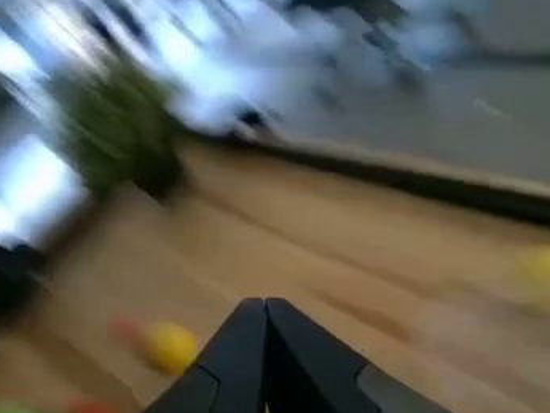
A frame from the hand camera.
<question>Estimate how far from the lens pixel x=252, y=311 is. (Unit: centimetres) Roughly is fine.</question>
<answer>10</answer>
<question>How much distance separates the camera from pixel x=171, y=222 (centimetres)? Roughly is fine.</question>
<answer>66</answer>
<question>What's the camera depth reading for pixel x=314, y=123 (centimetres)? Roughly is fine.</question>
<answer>234</answer>
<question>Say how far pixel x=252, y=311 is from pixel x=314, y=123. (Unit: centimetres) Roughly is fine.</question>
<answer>228</answer>
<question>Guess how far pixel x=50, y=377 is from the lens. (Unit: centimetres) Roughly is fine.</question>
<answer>55</answer>
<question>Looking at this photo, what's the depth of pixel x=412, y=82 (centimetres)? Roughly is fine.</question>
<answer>224</answer>
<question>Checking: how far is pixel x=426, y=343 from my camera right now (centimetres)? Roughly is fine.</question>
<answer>42</answer>
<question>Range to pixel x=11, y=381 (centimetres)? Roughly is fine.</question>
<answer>57</answer>
